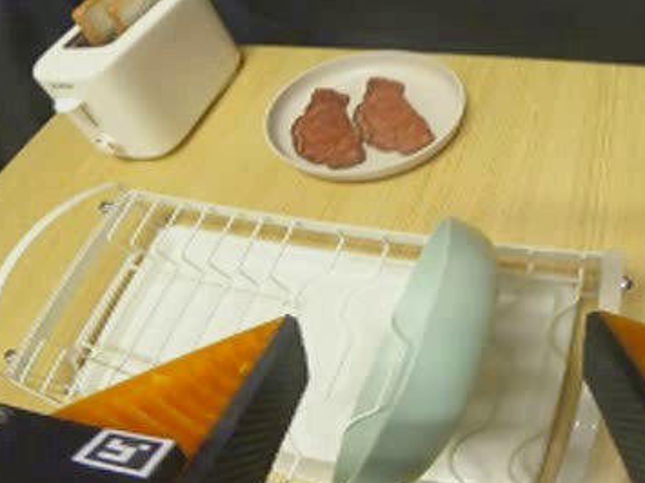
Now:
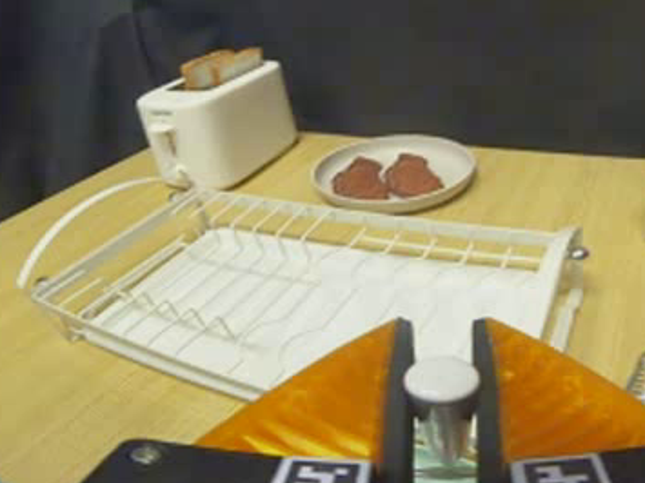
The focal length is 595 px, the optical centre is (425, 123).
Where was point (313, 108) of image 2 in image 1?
[253, 5]
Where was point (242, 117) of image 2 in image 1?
[163, 64]
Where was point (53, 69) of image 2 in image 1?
out of view
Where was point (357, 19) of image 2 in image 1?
out of view
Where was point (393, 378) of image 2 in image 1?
on the gripper
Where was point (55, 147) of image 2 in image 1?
out of view
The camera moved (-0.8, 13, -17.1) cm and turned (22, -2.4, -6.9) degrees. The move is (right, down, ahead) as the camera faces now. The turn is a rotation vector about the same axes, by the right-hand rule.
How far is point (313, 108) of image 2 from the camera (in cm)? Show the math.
Same point in image 1: (253, 5)
Lens distortion: too large to triangulate
Depth: about 92.9 cm
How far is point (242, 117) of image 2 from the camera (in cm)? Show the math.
Same point in image 1: (163, 64)
Lens distortion: too large to triangulate
Depth: about 73.4 cm
